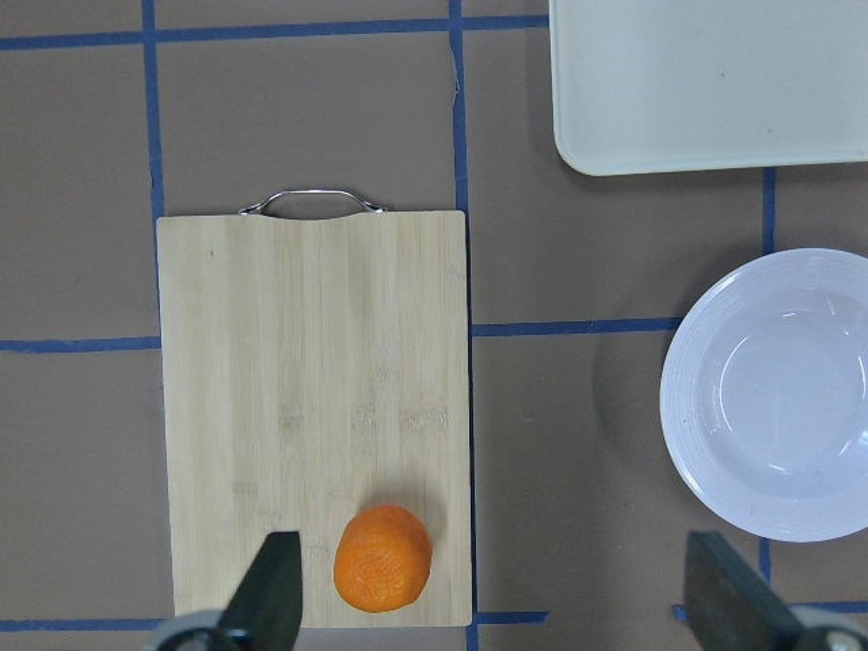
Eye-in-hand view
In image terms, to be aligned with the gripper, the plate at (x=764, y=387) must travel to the left.
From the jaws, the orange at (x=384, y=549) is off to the left as seen in the photo.
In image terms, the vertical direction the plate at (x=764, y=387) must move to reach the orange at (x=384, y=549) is down.
